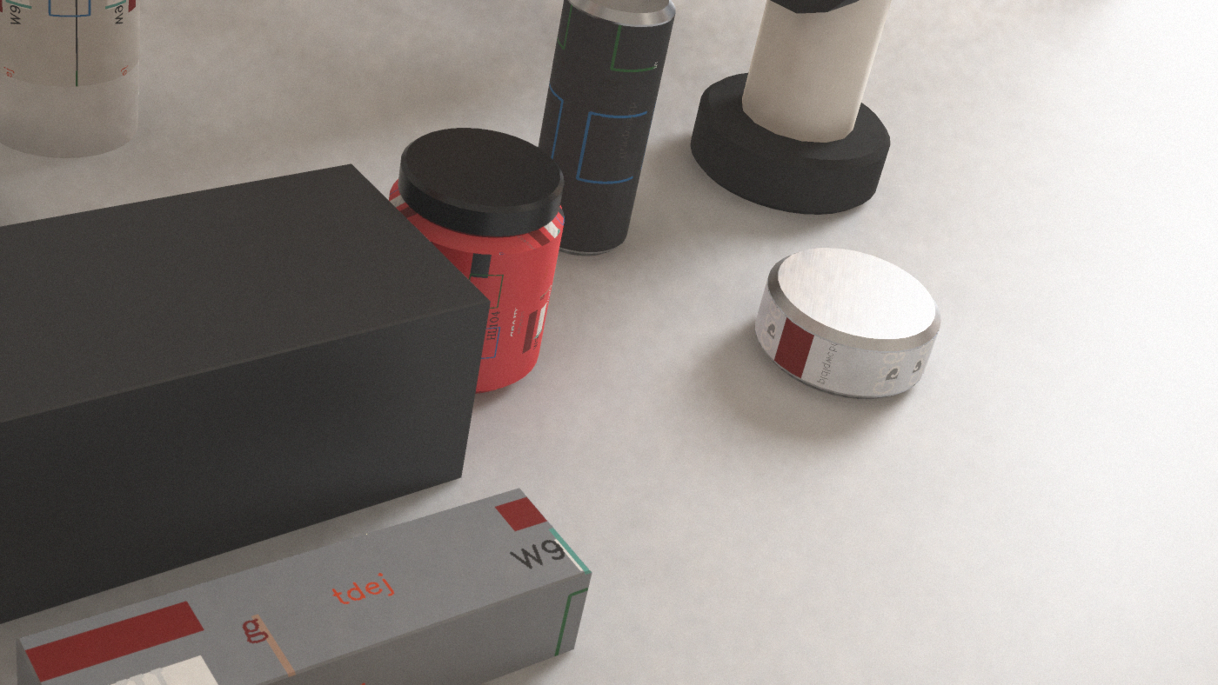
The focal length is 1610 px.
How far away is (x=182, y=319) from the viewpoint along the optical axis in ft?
1.85

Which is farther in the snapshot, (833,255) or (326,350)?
(833,255)

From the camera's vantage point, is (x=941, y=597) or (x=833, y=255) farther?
(x=833, y=255)

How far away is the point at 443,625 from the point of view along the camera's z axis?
53.8cm

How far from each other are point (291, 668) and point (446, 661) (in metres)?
0.06

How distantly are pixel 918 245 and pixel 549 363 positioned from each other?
258 millimetres

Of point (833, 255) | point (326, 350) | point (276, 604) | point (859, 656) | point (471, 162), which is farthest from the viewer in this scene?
point (833, 255)

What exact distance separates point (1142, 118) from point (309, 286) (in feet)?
2.28

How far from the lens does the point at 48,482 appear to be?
1.741 ft

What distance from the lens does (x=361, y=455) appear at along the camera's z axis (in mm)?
616

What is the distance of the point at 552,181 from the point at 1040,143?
0.47m

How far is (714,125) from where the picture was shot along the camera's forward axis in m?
0.89

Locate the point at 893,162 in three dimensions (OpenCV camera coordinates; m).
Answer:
(0.171, -0.108, 0.968)

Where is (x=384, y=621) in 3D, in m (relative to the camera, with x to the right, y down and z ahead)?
(-0.074, 0.092, 0.532)

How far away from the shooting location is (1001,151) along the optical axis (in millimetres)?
1008

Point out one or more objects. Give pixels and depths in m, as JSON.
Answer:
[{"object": "jar", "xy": [490, 231], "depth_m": 0.656}]

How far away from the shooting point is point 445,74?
0.96 m

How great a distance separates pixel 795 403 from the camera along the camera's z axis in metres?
0.75
